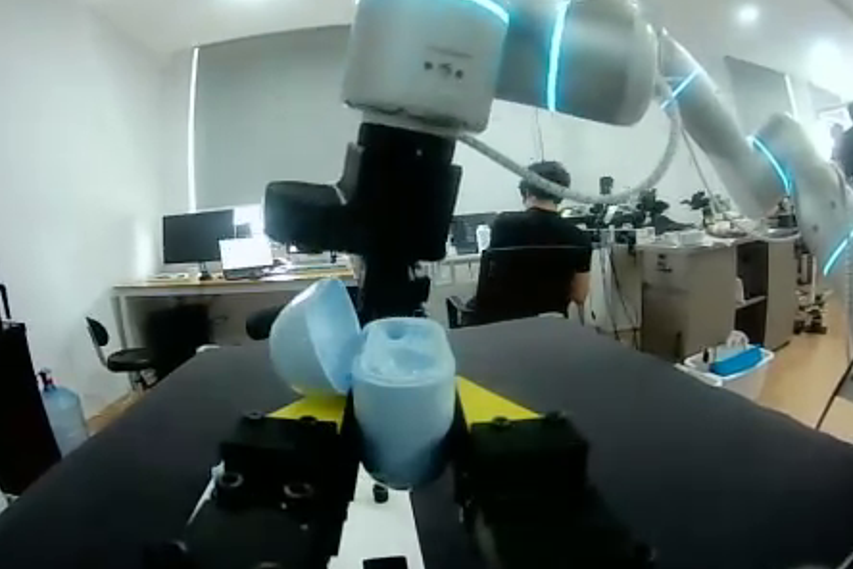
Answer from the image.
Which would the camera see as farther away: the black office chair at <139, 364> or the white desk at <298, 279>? The white desk is the farther one.
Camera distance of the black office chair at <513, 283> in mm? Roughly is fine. Depth: 1462 millimetres.
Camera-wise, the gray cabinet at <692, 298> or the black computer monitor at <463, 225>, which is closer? the gray cabinet
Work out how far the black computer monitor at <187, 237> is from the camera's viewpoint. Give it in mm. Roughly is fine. The camera is 2318 millimetres from the black computer monitor at <187, 237>.
